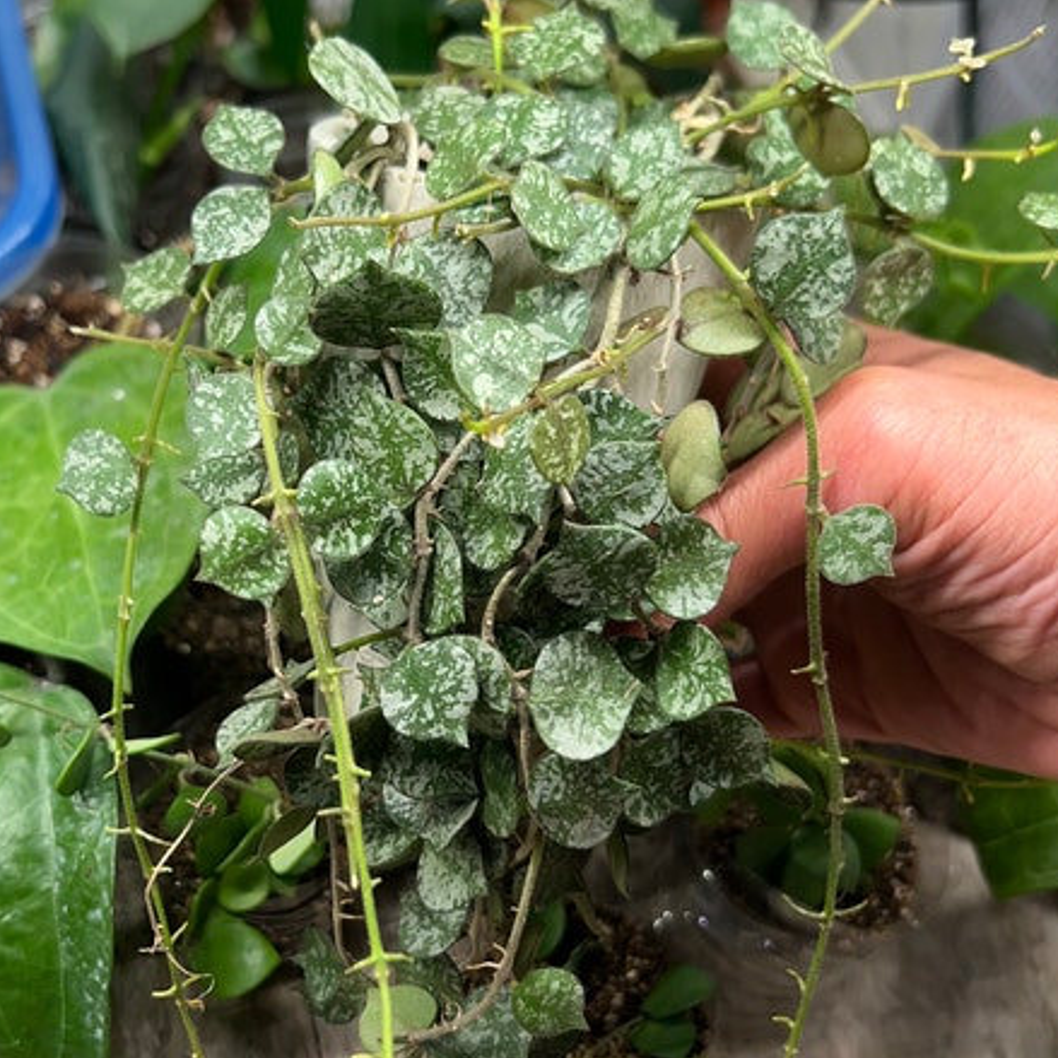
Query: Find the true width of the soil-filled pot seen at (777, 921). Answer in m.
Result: ~0.072 m.
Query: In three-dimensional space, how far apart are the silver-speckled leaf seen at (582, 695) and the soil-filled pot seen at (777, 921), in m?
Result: ~0.218 m.
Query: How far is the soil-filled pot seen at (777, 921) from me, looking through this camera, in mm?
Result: ~609 mm.
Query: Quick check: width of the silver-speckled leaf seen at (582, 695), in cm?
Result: ~2.1 cm.
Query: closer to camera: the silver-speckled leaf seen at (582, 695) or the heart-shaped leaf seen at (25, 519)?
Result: The silver-speckled leaf.
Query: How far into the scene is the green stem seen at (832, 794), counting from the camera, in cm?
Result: ~45.5 cm.
